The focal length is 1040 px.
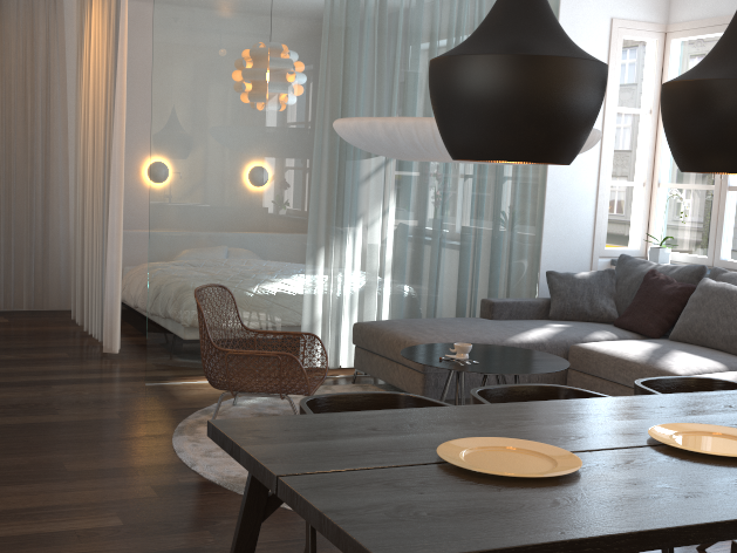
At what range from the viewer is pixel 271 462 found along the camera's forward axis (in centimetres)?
245

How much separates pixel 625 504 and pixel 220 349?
3261 millimetres

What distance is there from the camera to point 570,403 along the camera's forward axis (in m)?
3.29

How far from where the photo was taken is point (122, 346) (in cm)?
766

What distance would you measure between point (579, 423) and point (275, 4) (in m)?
4.20

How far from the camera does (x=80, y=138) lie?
8.19 metres

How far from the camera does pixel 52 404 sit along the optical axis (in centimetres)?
571

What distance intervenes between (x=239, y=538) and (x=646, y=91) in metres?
43.7

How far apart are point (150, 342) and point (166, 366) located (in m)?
0.19

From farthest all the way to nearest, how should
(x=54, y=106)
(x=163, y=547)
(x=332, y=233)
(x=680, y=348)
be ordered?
(x=54, y=106) > (x=332, y=233) > (x=680, y=348) > (x=163, y=547)

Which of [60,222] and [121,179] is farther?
[60,222]

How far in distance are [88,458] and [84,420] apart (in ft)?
2.43

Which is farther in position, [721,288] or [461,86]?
[721,288]

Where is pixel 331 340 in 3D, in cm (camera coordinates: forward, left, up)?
(688, 25, -43)

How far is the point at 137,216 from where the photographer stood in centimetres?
953

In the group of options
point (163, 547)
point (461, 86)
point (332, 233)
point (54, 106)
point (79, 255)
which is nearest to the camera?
point (461, 86)

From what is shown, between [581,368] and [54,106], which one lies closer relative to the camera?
[581,368]

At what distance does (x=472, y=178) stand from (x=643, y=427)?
14.2ft

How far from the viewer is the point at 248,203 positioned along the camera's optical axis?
6526mm

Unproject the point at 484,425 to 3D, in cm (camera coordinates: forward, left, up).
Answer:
(293, -33, -42)

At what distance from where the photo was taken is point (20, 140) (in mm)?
8723

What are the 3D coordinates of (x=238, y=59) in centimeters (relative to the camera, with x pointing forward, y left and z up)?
(640, 80, 133)

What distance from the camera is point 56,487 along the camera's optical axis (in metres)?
4.27
